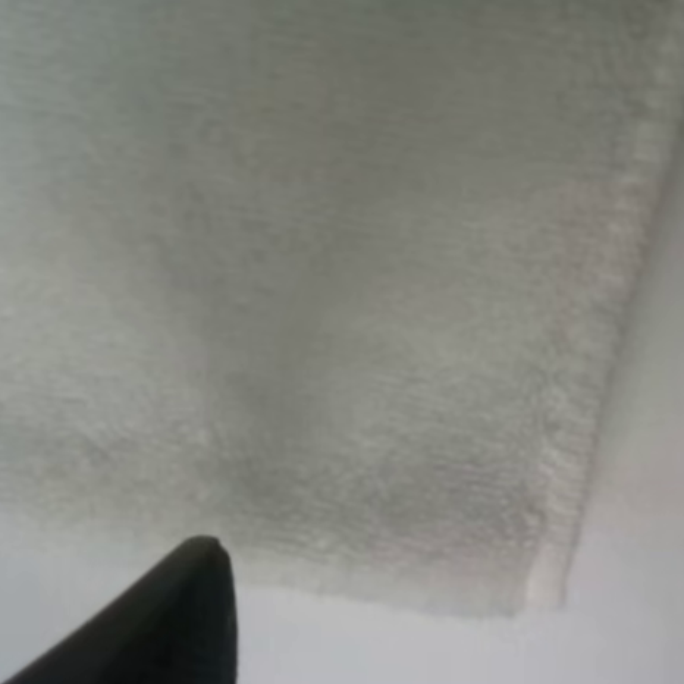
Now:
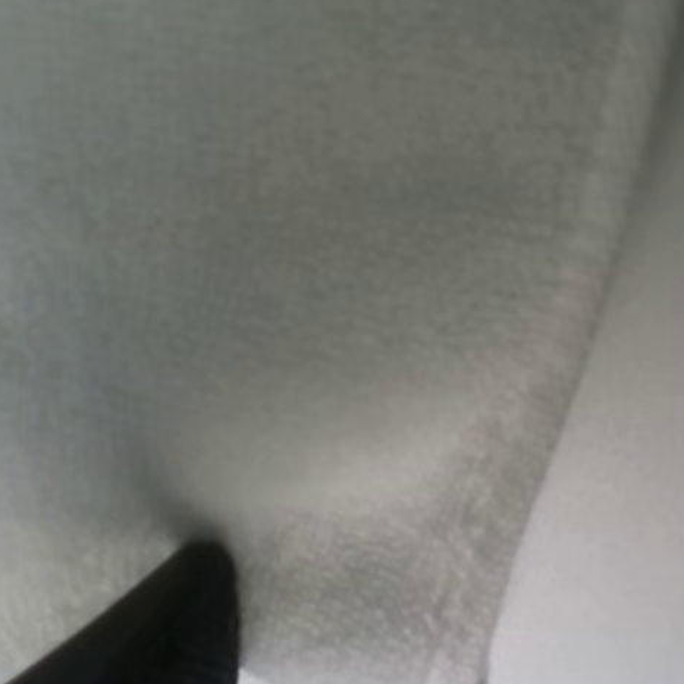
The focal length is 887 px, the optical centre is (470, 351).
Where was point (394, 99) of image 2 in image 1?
[488, 59]
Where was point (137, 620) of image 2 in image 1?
on the gripper
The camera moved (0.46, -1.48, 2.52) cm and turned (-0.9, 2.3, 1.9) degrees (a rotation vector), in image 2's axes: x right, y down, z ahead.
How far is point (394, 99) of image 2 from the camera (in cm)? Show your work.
Match in image 1: (488, 59)
Lens distortion: small
With the camera's turn undone = (488, 59) rotated by (0.9, -2.3, -1.9) degrees = (442, 44)
Disparity in y = 44 − 99 = -55 px
Pixels from centre = 44 − 351 = -307 px
Depth = (focal length × move down − pixels from centre × move ahead) ÷ disparity = (887 × (-1.48) − (-307) × 2.52) ÷ (-55) = (-1312.76 − (-773.64)) ÷ (-55) = -539.12 ÷ (-55) = 9.8 cm
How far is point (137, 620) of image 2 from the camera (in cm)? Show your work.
Match in image 1: it moves with the camera, so can't triangulate
Depth ≈ 9.7 cm
